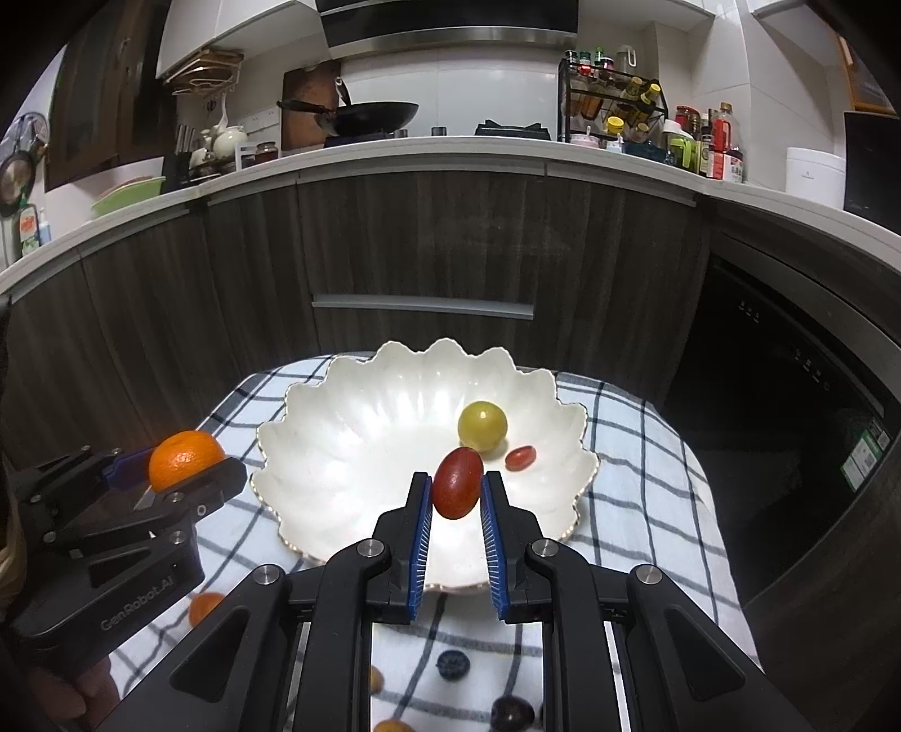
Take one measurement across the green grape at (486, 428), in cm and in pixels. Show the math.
Actual span: about 4.6 cm
Opposite edges: (460, 416), (505, 437)
Span in pixels = sqrt((505 - 460)^2 + (437 - 416)^2) = 50 px
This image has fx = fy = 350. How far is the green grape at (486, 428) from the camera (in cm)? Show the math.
Distance = focal length * actual span / span in pixels = 350 * 4.6 / 50 = 32.2 cm
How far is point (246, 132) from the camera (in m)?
1.01
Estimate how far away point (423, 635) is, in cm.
19.7
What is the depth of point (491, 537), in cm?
8.6
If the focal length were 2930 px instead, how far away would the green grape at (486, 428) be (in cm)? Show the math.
Distance = focal length * actual span / span in pixels = 2930 * 4.6 / 50 = 269.6 cm
